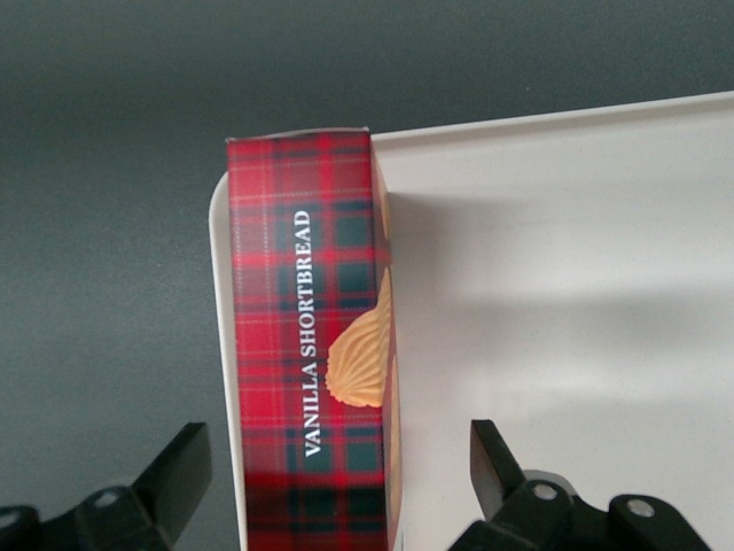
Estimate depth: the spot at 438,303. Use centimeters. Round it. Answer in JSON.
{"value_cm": 22}
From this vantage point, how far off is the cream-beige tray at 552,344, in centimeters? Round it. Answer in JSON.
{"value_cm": 21}
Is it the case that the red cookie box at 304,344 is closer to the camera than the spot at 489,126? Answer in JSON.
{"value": true}
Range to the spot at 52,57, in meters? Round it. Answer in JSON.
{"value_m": 0.24}
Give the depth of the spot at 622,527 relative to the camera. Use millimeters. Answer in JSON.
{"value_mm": 90}
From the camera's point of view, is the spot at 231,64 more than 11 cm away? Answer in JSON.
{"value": true}
